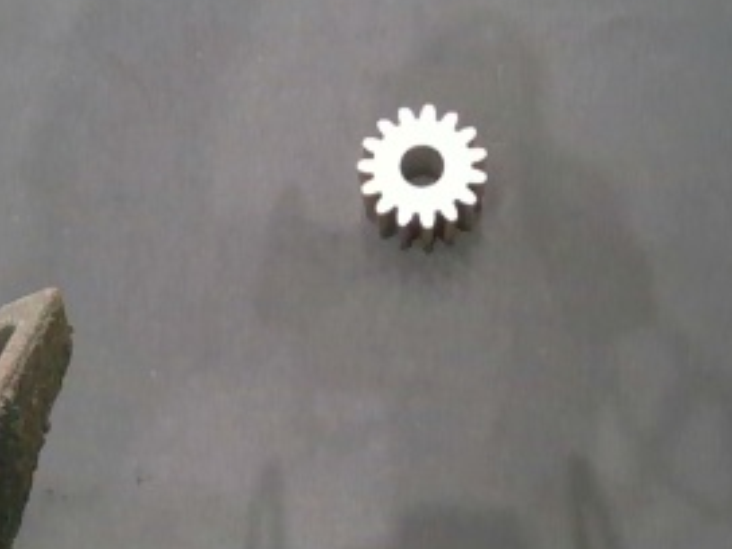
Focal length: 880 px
Q: Is the gear at (x=423, y=178)'s width under 0.019 meters? Write 1 for yes and 0 for no.
A: 0
